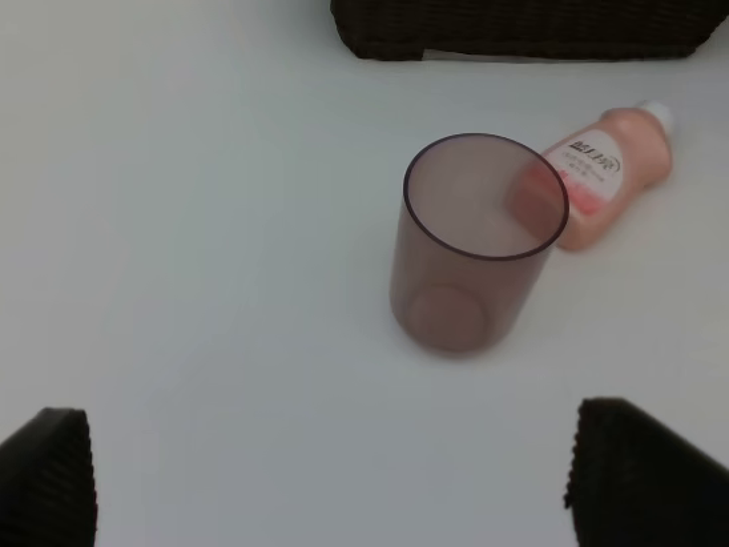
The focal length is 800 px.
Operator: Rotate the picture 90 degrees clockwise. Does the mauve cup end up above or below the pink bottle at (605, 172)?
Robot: above
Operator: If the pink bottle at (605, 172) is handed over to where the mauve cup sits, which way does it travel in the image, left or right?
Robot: left
